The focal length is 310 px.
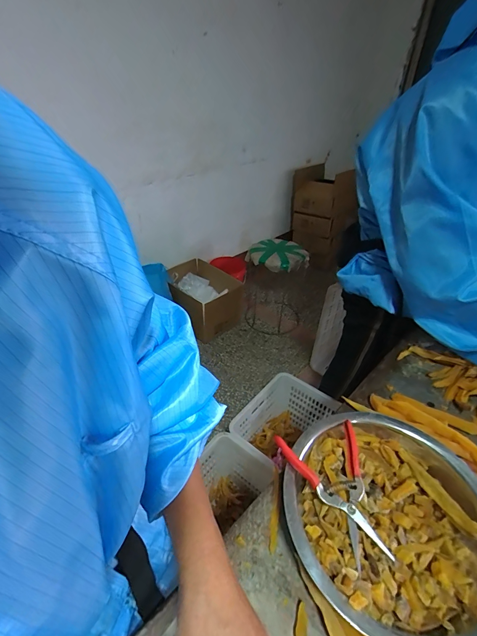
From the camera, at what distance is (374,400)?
60.4 centimetres

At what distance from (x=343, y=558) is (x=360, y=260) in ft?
2.098

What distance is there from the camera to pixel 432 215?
56.0 cm

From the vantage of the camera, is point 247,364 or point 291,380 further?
point 247,364

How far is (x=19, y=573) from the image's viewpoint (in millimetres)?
137

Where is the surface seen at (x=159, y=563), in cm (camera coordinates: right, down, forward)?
(-9.9, 30.6, 38.7)

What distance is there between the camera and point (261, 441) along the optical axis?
126.7cm

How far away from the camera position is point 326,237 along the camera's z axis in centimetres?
235.9

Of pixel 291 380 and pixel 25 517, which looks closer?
pixel 25 517

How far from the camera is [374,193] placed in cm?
67.5

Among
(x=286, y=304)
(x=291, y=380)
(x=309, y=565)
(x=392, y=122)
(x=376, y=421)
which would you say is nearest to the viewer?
(x=309, y=565)

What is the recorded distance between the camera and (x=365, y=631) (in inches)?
12.54

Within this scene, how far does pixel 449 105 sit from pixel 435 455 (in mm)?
583

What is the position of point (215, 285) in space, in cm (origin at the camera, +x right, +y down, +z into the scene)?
(-14.5, -20.6, 200.9)

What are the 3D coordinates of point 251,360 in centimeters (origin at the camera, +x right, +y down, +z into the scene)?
(7.4, 24.0, 177.1)

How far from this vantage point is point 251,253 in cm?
176.0

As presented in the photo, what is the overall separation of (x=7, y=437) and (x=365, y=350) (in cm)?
93.7

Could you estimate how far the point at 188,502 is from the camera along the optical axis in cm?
27.6

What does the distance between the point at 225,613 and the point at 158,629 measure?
0.213 metres

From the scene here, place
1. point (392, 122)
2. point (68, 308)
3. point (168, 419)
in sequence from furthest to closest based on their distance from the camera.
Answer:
point (392, 122), point (168, 419), point (68, 308)

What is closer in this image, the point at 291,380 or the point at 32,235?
the point at 32,235

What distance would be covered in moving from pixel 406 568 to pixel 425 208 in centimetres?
55.0

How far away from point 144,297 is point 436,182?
1.869 ft
